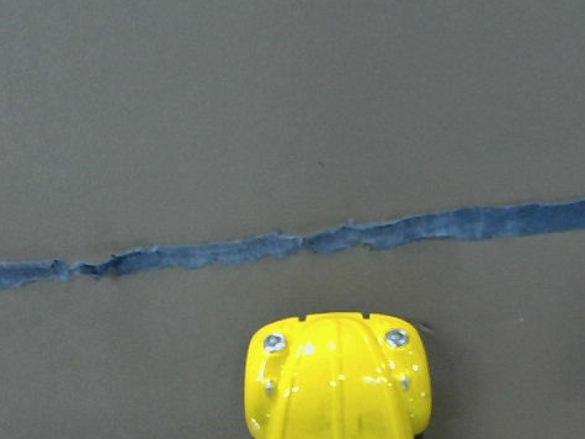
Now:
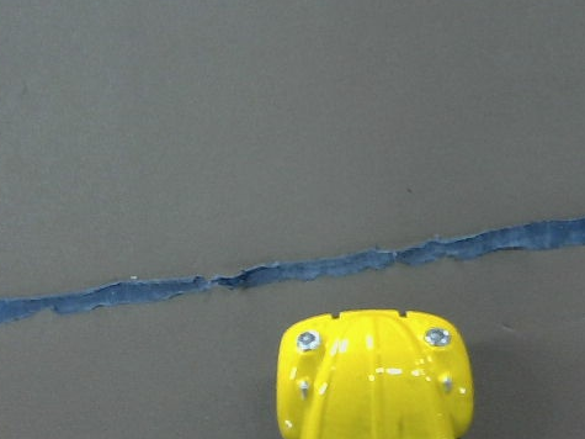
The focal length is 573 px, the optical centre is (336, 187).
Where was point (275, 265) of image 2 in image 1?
[154, 250]
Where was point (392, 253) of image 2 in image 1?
[297, 239]
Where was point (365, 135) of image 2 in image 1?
[270, 92]
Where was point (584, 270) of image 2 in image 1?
[518, 266]
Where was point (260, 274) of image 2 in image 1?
[135, 260]
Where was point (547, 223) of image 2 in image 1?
[480, 210]
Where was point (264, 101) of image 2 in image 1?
[142, 41]
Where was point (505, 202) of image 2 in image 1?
[434, 183]
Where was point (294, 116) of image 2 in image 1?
[182, 63]
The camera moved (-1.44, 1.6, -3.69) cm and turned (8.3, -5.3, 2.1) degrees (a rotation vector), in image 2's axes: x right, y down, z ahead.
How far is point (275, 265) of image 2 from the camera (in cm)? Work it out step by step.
In image 1: (154, 250)
Lens distortion: small
Corrected for the turn = (154, 250) rotated by (-8.3, 5.3, -2.1) degrees = (211, 339)
Shift in y = 339 - 265 = 74 px
Pixels from centre = 339 - 187 = 152 px
Depth = (focal length * move down - pixels from centre * move ahead) / shift = (573 * 1.6 - 152 * (-3.69)) / 74 = (916.8 - (-560.88)) / 74 = 1477.68 / 74 = 20.0 cm
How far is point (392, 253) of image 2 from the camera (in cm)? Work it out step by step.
In image 1: (297, 239)
Lens distortion: small
Corrected for the turn = (297, 239) rotated by (-8.3, 5.3, -2.1) degrees = (353, 325)
Shift in y = 325 - 253 = 72 px
Pixels from centre = 325 - 187 = 138 px
Depth = (focal length * move down - pixels from centre * move ahead) / shift = (573 * 1.6 - 138 * (-3.69)) / 72 = (916.8 - (-509.22)) / 72 = 1426.02 / 72 = 19.8 cm
